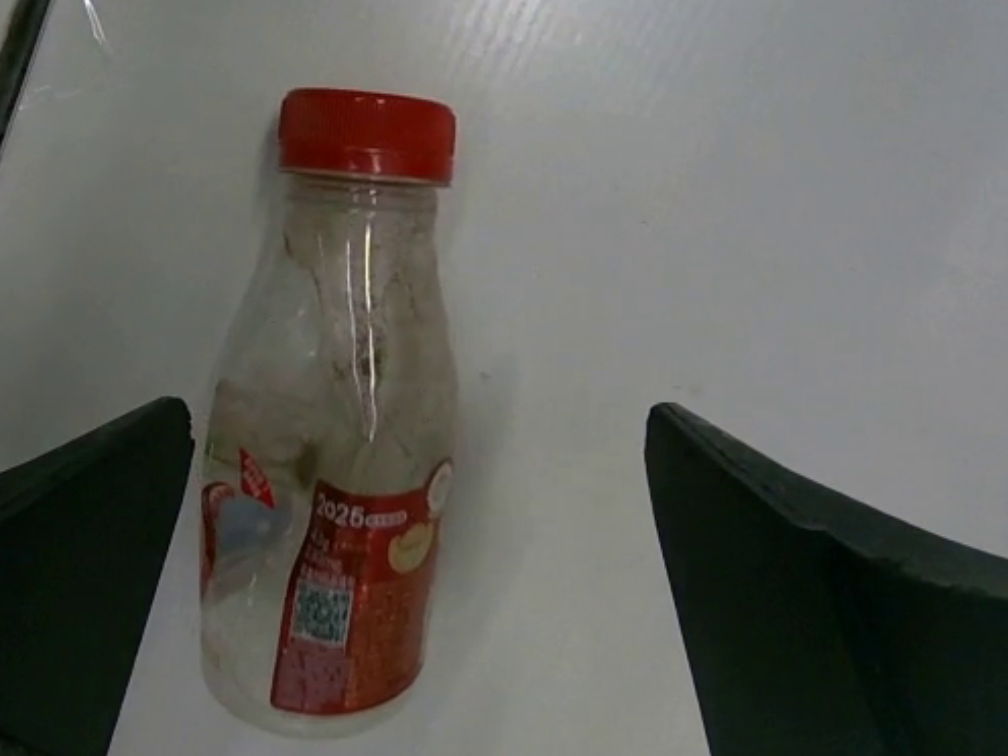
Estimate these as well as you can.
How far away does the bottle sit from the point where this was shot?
Around 17.3 cm.

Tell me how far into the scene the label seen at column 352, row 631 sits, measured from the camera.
Around 17.7 cm.

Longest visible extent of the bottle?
Around 14.4 cm.

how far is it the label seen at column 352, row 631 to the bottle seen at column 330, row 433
Around 4.5 cm.

